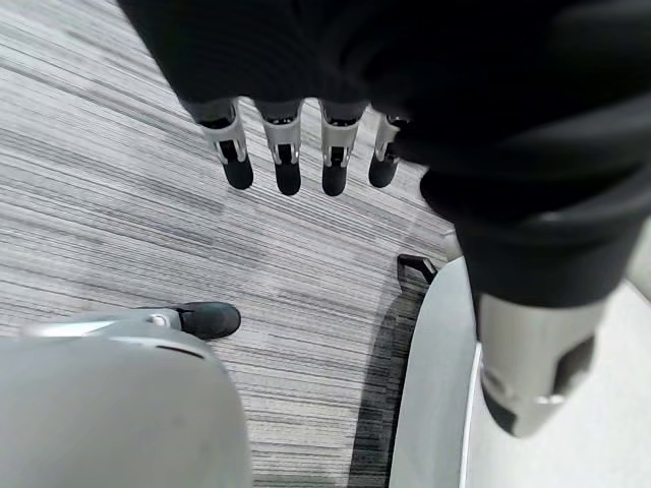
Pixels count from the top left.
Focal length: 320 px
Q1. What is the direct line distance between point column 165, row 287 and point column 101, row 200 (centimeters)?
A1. Looks like 17cm.

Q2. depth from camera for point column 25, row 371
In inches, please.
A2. Roughly 7in from the viewpoint.

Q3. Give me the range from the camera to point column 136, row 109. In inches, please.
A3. 22in.

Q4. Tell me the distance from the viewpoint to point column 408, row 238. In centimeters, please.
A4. The camera is 76cm from point column 408, row 238.

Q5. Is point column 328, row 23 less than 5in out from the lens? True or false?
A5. True.

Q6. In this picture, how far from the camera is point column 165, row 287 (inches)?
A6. That's 22in.

